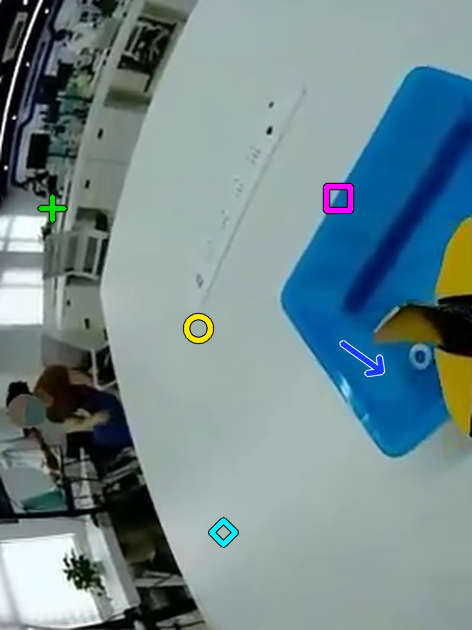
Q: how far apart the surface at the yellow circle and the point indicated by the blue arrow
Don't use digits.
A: two hundred seventy-four millimetres
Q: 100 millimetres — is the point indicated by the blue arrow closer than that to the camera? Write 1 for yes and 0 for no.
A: 0
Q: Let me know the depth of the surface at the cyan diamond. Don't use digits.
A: three hundred eighty-five millimetres
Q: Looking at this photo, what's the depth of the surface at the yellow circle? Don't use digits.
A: four hundred thirty-three millimetres
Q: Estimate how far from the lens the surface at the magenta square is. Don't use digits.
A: one hundred seventy-nine millimetres
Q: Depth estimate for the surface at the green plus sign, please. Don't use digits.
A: four thousand nine hundred forty-seven millimetres
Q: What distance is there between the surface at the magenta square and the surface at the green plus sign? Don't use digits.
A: five thousand eight hundred ninety-two millimetres
